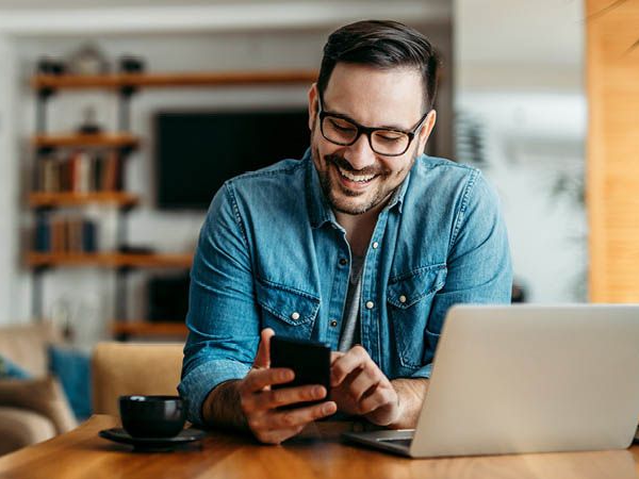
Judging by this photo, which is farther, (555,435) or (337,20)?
(337,20)

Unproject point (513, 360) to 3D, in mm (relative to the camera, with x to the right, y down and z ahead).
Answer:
(220, 137, 1127)

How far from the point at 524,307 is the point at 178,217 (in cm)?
529

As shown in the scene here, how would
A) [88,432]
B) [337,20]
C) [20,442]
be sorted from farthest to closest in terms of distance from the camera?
[337,20] > [20,442] > [88,432]

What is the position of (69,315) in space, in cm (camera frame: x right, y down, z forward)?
(-158, 48, 624)

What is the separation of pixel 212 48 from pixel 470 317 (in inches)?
212

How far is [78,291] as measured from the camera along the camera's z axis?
20.8 feet

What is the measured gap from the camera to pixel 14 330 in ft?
16.6

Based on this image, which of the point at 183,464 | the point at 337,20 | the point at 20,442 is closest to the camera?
the point at 183,464

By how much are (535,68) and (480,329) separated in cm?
416

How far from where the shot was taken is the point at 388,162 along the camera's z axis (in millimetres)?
1589

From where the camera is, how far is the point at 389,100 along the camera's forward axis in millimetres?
1565

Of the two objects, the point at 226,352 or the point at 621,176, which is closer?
the point at 226,352

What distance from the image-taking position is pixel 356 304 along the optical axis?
1677 mm

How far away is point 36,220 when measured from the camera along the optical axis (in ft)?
20.8

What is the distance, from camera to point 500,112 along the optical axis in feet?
16.8

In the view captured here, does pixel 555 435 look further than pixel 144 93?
No

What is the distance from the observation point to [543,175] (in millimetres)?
5005

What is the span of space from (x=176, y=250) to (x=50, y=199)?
0.84 meters

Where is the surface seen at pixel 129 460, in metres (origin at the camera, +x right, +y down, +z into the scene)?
(-0.21, 0.25, 1.10)

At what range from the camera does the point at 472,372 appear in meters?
1.11

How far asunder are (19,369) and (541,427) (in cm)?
317

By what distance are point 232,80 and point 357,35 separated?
14.7 feet
